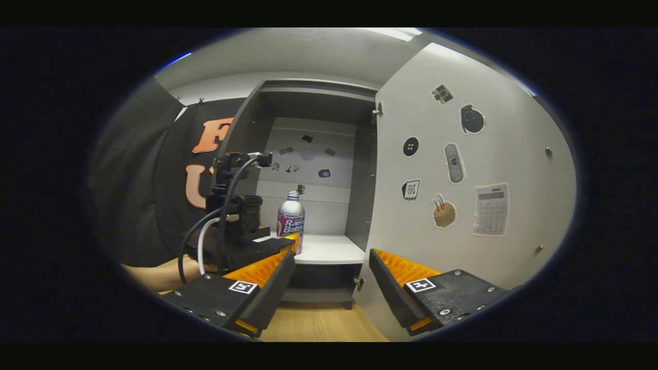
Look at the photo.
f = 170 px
depth order the surface at (338, 92) vs the surface at (404, 169) - farther: the surface at (338, 92)
depth order the surface at (459, 123) vs the surface at (219, 140) - farther: the surface at (219, 140)
depth order the surface at (414, 248) vs the surface at (399, 140) - farther: the surface at (399, 140)
the surface at (459, 123) to the surface at (414, 248) dist: 21 cm
camera range to the surface at (335, 300): 42 cm
